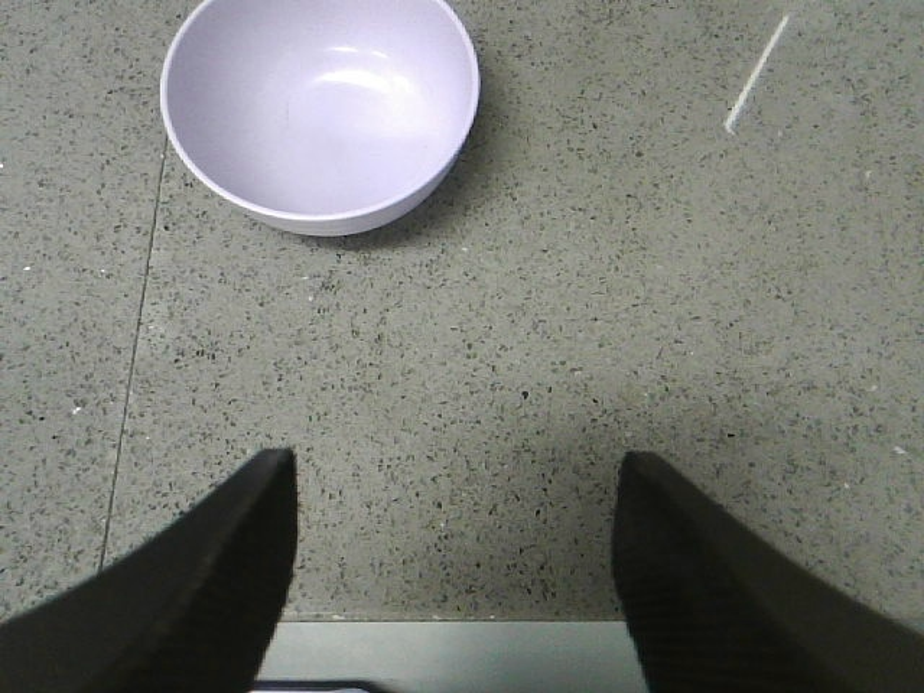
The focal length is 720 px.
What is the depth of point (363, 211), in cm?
27.9
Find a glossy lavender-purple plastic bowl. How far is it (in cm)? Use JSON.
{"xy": [321, 109], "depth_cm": 35.1}
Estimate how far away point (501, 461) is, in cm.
30.8
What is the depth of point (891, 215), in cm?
35.1
